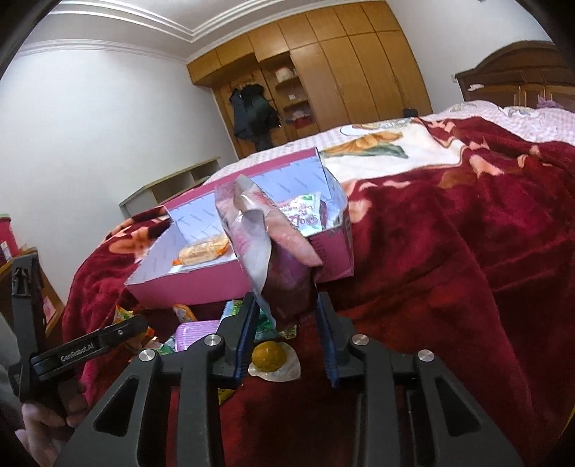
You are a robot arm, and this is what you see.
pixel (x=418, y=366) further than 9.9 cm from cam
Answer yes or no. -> No.
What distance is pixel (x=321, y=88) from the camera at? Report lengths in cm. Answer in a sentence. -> Pixel (x=321, y=88) sits 231.1 cm from the camera.
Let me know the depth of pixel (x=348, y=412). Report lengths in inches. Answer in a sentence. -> Pixel (x=348, y=412) has a depth from the camera of 3.6 in.
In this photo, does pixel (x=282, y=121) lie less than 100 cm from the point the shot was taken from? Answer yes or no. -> No.
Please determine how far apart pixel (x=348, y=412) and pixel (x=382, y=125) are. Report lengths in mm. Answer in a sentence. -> Pixel (x=348, y=412) and pixel (x=382, y=125) are 1019 mm apart.
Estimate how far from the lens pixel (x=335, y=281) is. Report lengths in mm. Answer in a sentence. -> Pixel (x=335, y=281) has a depth from the camera of 196 mm.
